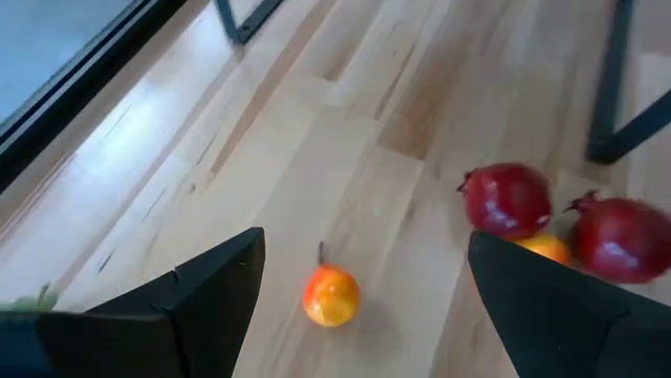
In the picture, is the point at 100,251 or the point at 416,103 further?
the point at 416,103

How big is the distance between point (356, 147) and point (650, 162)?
20.5 cm

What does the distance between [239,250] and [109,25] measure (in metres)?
0.314

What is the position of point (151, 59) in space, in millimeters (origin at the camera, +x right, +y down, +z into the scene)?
(-165, -117, 298)

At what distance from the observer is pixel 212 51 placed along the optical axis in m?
0.299

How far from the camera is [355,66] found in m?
0.285

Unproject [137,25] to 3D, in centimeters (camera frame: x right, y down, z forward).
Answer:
(-17.9, -14.8, 30.1)

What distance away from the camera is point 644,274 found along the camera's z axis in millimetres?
172

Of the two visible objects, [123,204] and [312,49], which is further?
[312,49]

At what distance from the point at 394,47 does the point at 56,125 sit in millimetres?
281

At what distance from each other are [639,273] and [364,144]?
0.570 feet

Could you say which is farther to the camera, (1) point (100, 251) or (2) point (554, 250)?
(1) point (100, 251)

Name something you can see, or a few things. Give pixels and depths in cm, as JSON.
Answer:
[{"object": "small orange fruit", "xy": [330, 296], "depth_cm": 17.8}]

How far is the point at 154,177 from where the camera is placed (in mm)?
243

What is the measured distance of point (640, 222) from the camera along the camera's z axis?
17.5 cm

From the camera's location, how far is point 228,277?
3.09 inches

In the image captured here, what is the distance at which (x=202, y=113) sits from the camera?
0.268m

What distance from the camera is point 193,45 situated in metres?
0.303
